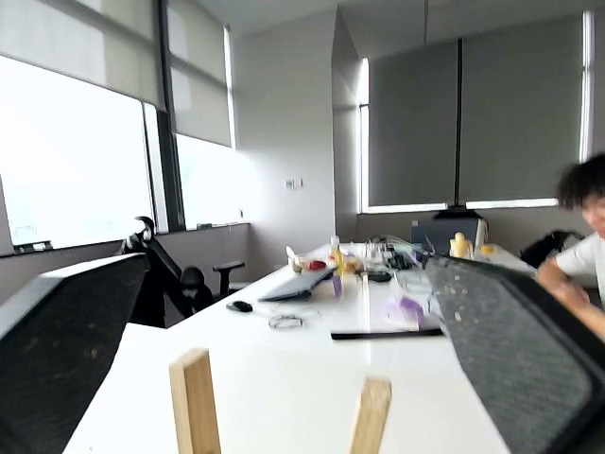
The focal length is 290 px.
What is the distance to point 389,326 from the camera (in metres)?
0.706

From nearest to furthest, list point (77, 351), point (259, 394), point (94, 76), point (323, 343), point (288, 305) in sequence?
point (77, 351), point (259, 394), point (323, 343), point (288, 305), point (94, 76)

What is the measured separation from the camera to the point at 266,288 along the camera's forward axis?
41.94 inches

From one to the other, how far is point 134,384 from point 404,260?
1.052 m

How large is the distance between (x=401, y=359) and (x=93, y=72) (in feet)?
5.953

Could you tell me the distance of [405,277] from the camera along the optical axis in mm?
1068

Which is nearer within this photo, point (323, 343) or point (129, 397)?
point (129, 397)

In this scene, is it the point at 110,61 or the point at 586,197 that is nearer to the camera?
the point at 586,197

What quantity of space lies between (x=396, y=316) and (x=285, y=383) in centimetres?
36.6

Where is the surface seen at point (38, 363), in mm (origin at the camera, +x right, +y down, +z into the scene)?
(-47, 22, 52)

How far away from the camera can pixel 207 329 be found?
0.758m

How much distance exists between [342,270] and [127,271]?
111.2cm

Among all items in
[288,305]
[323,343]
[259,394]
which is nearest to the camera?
[259,394]

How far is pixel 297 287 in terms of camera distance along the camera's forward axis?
3.173ft

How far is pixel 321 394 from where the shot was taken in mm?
494

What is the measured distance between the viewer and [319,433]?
415 mm

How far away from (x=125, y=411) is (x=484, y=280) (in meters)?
0.590

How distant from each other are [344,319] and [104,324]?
2.439 feet

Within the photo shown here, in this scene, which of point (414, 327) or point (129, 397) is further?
point (414, 327)

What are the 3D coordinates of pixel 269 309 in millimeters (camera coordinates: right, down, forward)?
(-77, 200, 863)

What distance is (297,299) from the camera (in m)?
0.926

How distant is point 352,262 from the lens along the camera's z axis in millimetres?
1195

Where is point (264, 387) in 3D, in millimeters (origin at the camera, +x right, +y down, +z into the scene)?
(-56, 261, 521)
